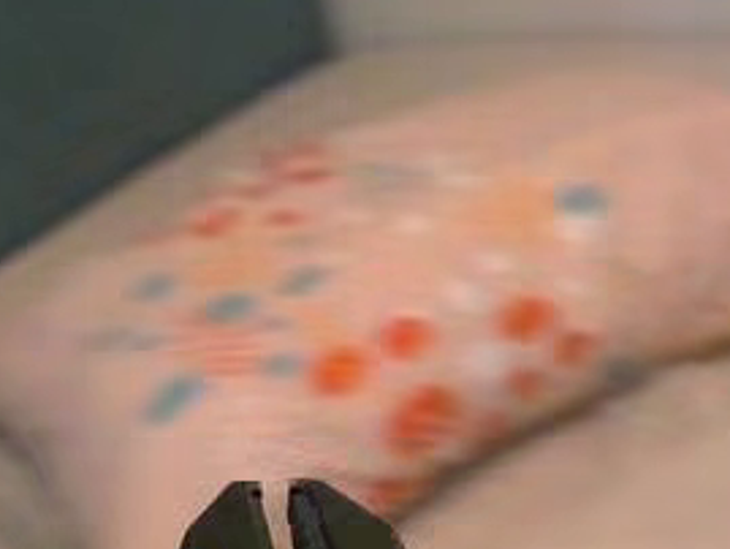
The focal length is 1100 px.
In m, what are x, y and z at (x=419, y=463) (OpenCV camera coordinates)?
(0.030, 0.109, 0.641)

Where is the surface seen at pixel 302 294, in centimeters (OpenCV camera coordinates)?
(-3.9, 1.3, 68.1)

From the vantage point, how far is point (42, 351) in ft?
2.434

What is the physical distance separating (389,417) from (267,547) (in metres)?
0.545

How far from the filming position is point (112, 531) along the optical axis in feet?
1.966

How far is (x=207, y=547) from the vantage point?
88 millimetres

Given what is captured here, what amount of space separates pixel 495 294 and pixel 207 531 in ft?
1.968

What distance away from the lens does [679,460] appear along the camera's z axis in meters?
0.674

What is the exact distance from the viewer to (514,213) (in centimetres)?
72.4

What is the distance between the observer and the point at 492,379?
66.2 cm

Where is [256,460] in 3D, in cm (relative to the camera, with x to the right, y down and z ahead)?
(-6.0, 10.3, 60.5)

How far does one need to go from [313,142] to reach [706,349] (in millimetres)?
324

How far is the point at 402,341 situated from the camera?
0.655 metres

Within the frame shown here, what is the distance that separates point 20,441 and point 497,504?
330mm

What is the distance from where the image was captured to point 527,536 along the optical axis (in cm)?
63.7

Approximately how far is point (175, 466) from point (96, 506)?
0.196 ft

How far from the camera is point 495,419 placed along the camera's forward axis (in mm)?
669
